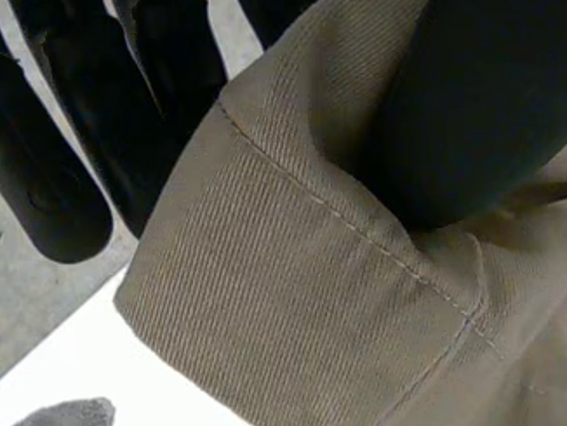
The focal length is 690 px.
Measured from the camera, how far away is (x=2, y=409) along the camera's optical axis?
54.7cm

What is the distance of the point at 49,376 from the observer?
0.543 meters

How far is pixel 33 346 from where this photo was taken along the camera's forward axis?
62.3 cm

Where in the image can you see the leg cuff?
(294,301)

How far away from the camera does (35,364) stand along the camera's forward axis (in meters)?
0.586

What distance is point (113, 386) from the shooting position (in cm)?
45.7

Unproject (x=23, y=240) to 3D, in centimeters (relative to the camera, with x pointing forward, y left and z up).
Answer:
(60.6, 23.6, -2.5)

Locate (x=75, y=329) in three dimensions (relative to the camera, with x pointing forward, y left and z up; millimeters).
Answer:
(594, 185, -104)

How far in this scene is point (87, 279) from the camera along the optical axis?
638 mm

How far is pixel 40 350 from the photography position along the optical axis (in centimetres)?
60.6

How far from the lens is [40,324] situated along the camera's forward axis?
62.4 centimetres
